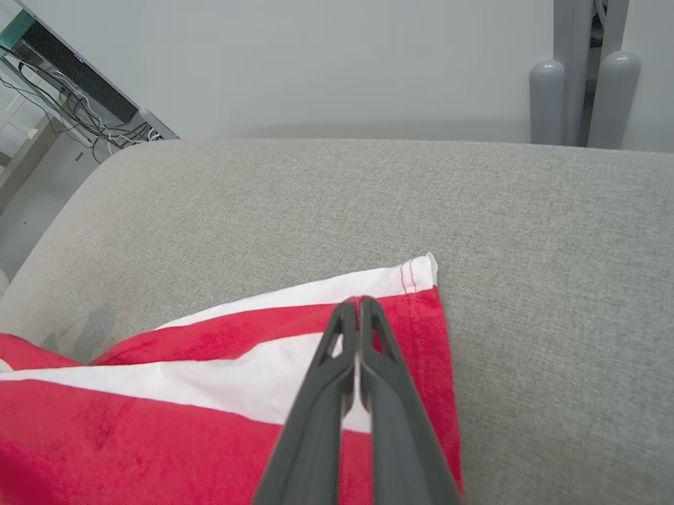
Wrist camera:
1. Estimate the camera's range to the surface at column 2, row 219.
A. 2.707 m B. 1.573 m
B. 1.573 m
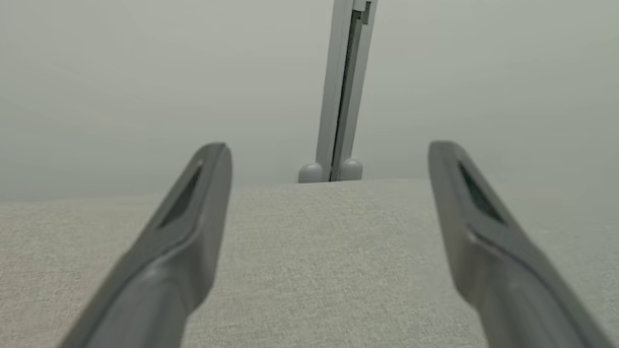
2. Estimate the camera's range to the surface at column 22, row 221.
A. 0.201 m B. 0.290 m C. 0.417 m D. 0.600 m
C. 0.417 m
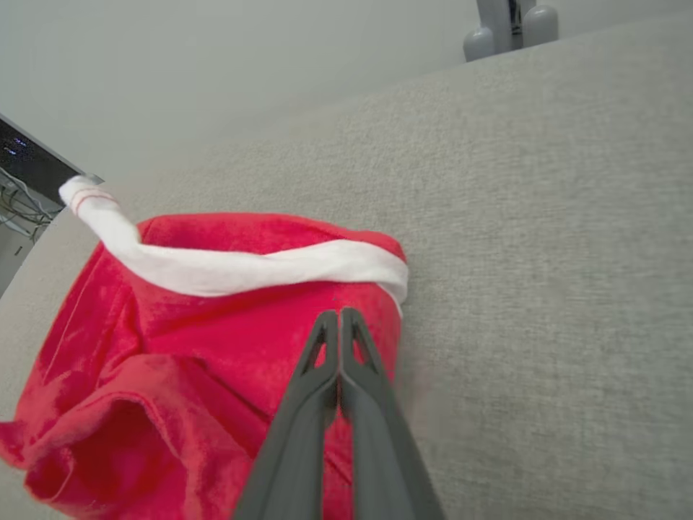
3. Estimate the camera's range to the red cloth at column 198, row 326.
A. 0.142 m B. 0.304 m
A. 0.142 m
